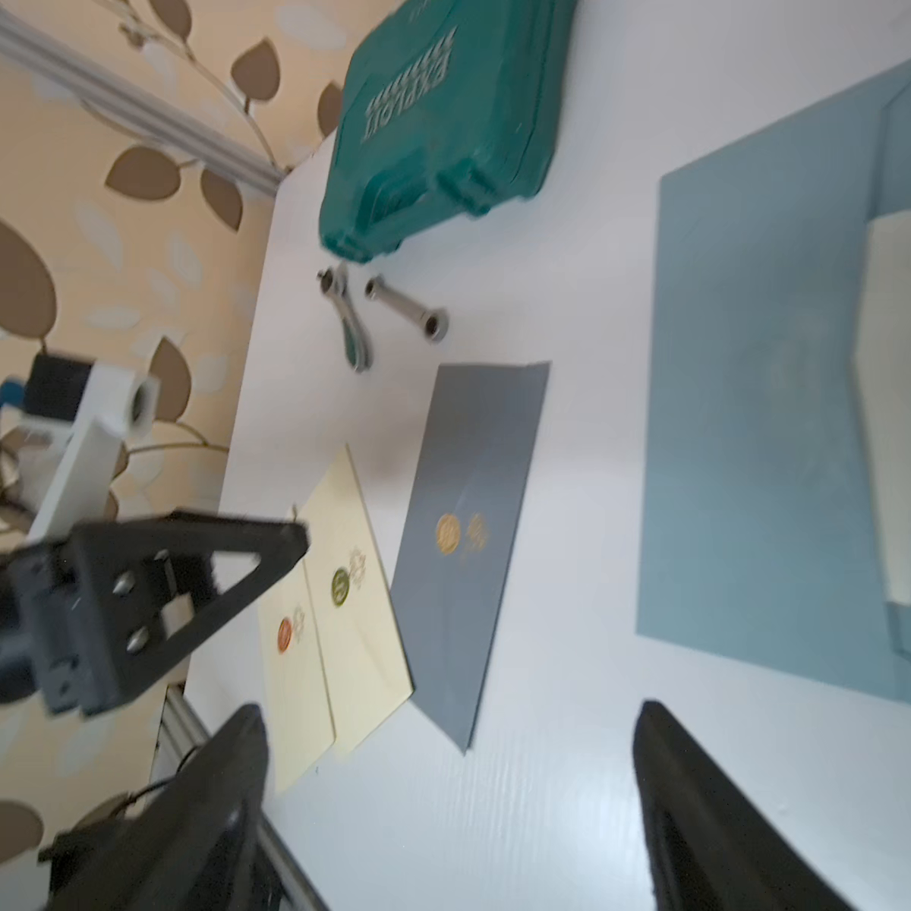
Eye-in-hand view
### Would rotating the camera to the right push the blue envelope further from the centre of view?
no

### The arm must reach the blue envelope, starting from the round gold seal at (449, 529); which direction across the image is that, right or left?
right

